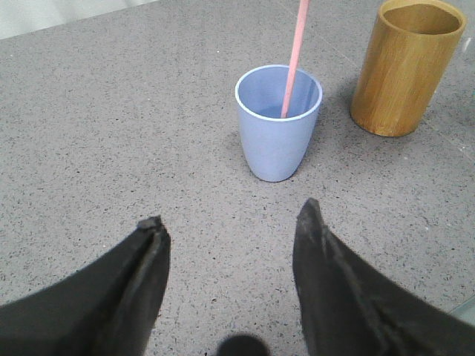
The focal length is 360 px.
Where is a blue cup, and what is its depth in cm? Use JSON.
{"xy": [274, 141], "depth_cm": 32.4}
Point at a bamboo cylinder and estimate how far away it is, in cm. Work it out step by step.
Position in the image: (399, 30)
Edges: (367, 48), (439, 81)
Size in pixels = √((439 − 367)² + (81 − 48)²) = 79 px
True size ≈ 7.9 cm
Distance from the camera = focal length × true size ÷ size in pixels = 360 × 7.9 ÷ 79 = 36.0 cm
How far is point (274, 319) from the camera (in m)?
0.30
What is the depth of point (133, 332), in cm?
8.6
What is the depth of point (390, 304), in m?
0.07
